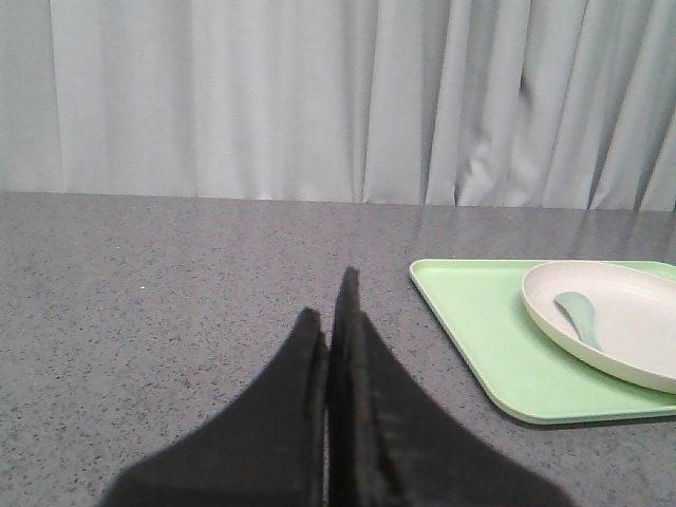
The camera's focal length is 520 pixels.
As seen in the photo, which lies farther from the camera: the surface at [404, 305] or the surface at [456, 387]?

surface at [404, 305]

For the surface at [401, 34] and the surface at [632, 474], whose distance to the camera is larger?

surface at [401, 34]

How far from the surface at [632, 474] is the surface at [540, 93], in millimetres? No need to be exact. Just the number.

631

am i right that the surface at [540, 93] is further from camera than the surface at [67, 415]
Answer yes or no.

yes

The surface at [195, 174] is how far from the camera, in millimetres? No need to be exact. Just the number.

788

